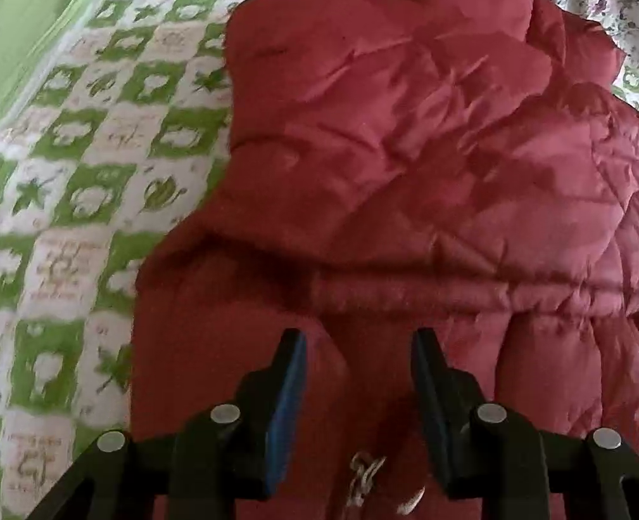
What distance separates the surface at <477, 143> from the camera? (in centimetres) No need to be exact. Leave out the unit.
=> 16
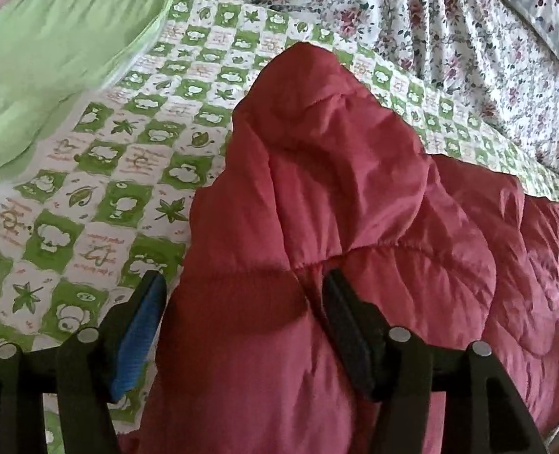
What distance separates the surface at <470, 195> from the camera? (in centimetres) No need to be exact. Leave out the unit.
=> 24
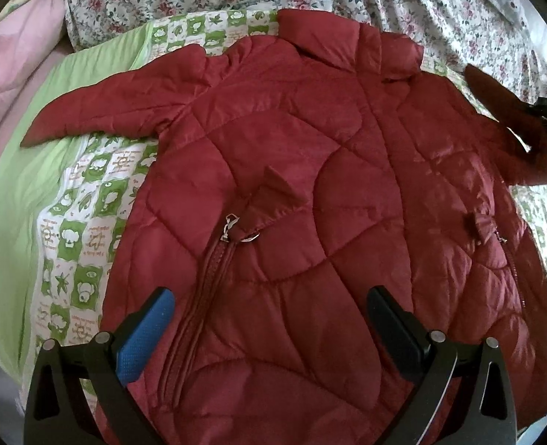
What distance separates the surface at <297, 158> from the camera? (in centimetres) No need to be exact. Leave out the unit.
=> 18
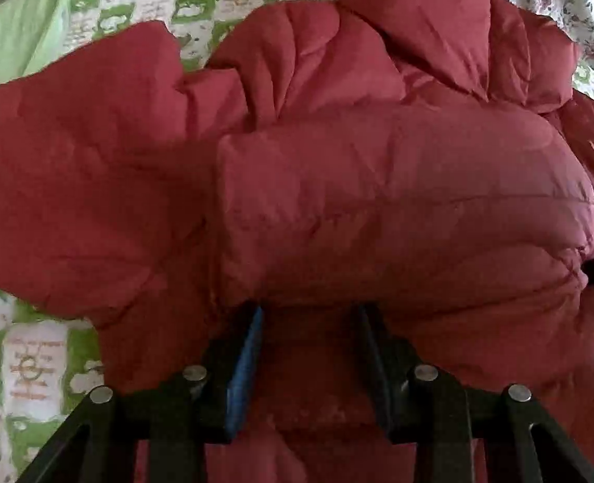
What distance separates the surface at <114, 320> from the camera? (in centimetres) No need to be exact. Leave out the unit.
=> 12
